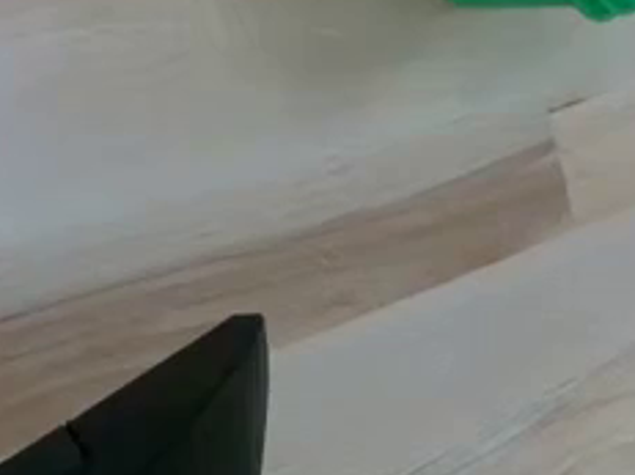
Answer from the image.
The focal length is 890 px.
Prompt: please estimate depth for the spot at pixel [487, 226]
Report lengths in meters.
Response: 0.262 meters.

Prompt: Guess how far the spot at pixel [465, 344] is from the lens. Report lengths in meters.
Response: 0.257 meters.

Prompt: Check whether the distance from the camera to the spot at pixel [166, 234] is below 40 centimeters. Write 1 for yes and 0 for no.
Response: 1

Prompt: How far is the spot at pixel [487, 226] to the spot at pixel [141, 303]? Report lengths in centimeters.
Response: 10.6 centimeters.

